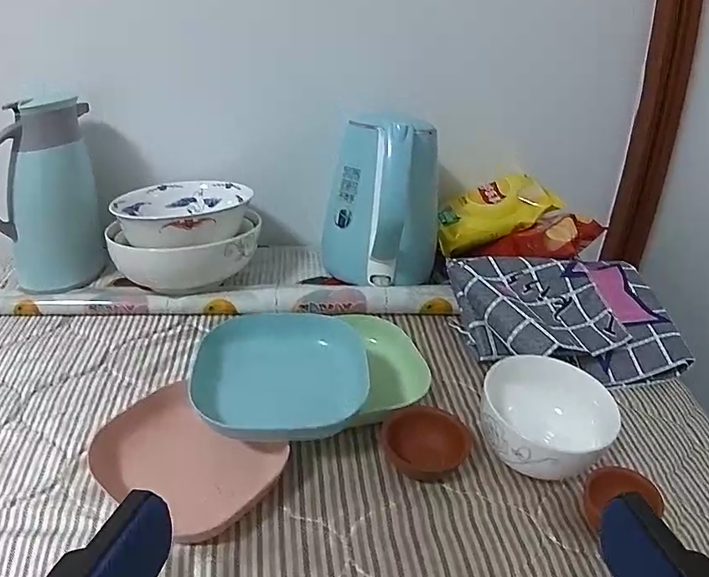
Of the pink plate near (187, 466) and the white bowl near (551, 416), nearest the camera position is the pink plate.
The distance between the camera and the blue square plate near (279, 376) comes out to 0.430 meters.
Of the surface at (246, 519) and the green plate near (396, 361), nearest the camera position is the surface at (246, 519).
The distance between the camera and the surface at (336, 81) comes out to 0.656 meters.
The distance between the camera and the blue kettle near (384, 202) comes out to 0.525 meters.
The 3D distance between the blue thermos jug near (49, 194) and the blue square plate near (279, 376) comes to 0.371 meters.
The blue kettle near (384, 202) and the green plate near (396, 361) sit about 0.162 meters from each other.
